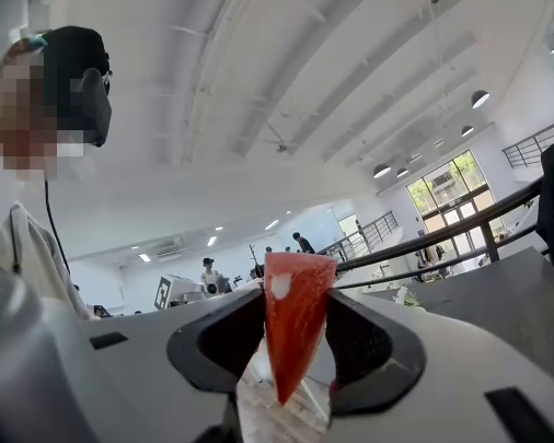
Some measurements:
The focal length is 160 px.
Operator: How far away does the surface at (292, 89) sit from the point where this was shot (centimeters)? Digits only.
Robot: 221.5
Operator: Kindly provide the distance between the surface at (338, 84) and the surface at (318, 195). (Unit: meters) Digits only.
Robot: 2.695
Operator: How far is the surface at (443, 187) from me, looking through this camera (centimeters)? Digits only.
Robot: 489.1
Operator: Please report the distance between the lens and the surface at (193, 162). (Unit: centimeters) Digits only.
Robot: 269.3
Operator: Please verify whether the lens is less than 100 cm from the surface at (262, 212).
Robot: No
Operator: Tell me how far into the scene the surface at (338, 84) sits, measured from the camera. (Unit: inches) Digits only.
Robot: 94.3
